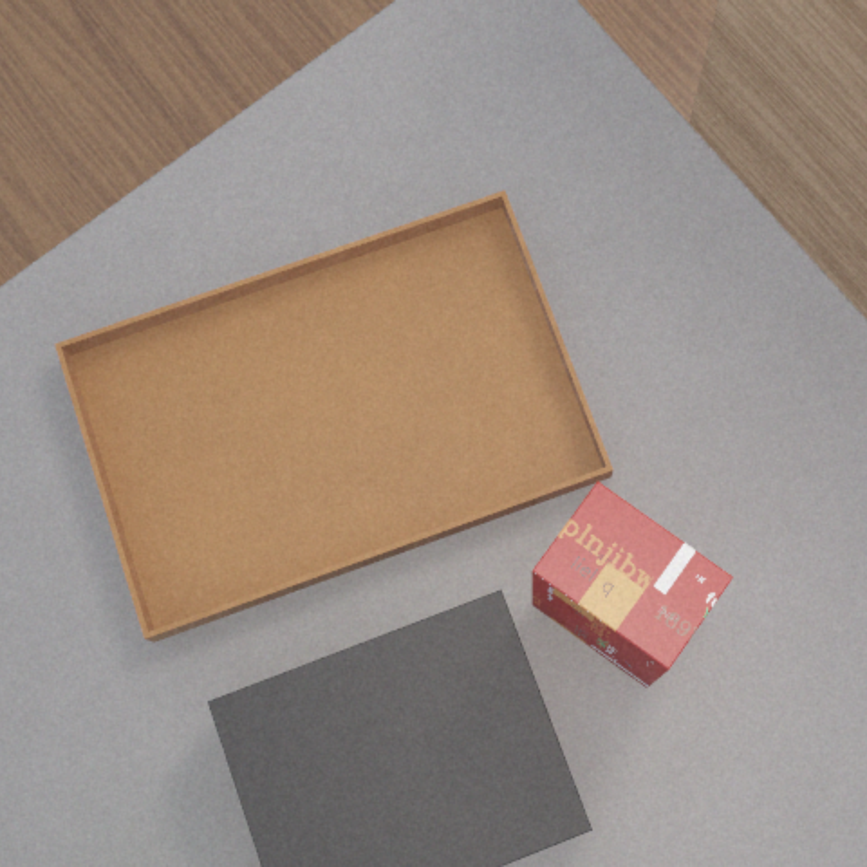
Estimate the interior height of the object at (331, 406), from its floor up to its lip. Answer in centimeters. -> 1.9 centimetres.
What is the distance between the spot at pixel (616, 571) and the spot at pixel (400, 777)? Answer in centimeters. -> 18.1 centimetres.
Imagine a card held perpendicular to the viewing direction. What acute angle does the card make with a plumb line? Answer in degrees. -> 76°.
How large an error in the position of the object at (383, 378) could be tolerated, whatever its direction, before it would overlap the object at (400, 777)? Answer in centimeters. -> 4.9 centimetres.
